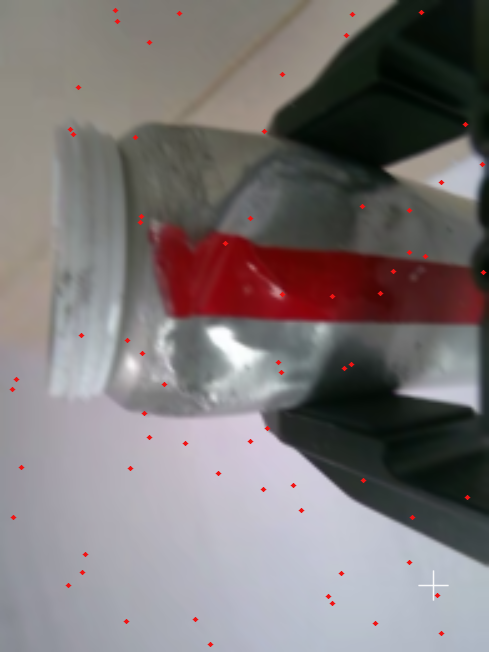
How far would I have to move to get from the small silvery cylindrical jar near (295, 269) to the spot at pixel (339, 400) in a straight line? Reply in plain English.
~0.029 m

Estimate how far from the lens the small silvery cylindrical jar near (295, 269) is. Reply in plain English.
Maybe 0.060 m.

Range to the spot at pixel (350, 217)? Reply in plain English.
Somewhere near 0.065 m.

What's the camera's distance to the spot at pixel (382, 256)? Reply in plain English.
It's about 0.067 m away.

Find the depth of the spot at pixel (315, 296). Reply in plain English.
About 0.062 m.

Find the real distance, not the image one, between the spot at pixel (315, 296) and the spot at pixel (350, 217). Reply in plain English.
Somewhere around 0.015 m.

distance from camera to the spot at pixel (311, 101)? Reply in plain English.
That's 0.069 m.

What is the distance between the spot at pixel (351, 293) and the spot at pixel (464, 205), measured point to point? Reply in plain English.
Best guess: 0.042 m.

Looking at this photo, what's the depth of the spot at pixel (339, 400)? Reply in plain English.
Approximately 0.075 m.

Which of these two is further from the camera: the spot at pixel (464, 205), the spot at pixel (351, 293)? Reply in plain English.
The spot at pixel (464, 205) is deeper.

